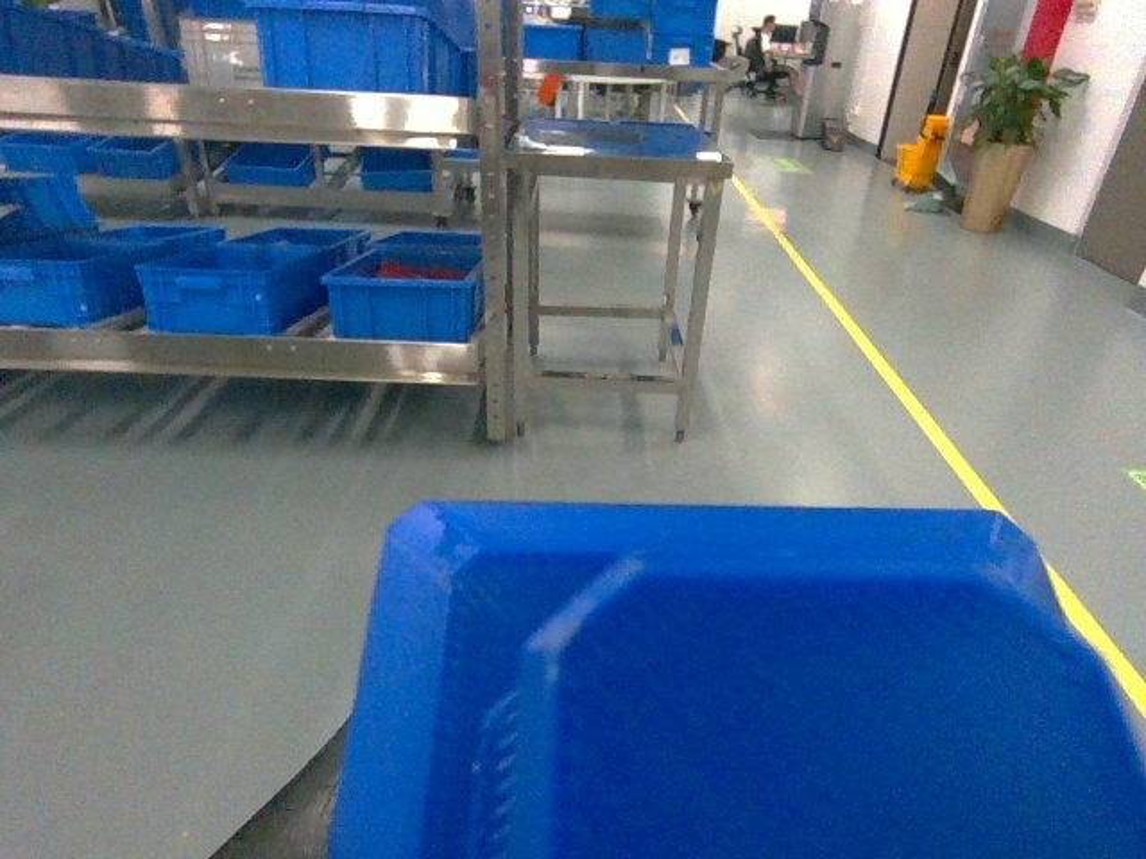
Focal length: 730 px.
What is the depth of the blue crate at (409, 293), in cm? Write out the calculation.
Real span ~ 35.0 cm
Opposite edges: (330, 293), (478, 293)
Span in the image = 478 - 330 = 148 px
Depth = focal length * real span / span in the image = 730 * 35.0 / 148 = 172.6 cm
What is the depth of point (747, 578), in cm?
6.1
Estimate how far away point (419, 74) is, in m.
1.448
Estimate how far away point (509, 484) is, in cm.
191.8
